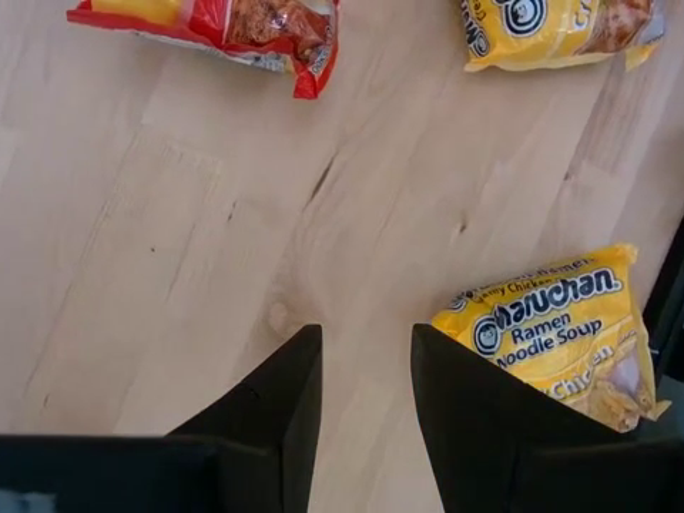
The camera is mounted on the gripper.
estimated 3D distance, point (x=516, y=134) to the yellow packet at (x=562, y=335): 11.9 centimetres
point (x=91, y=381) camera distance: 23.4 centimetres
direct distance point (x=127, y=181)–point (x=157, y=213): 2.1 centimetres
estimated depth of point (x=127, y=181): 23.1 centimetres
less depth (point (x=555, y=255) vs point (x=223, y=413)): point (x=223, y=413)
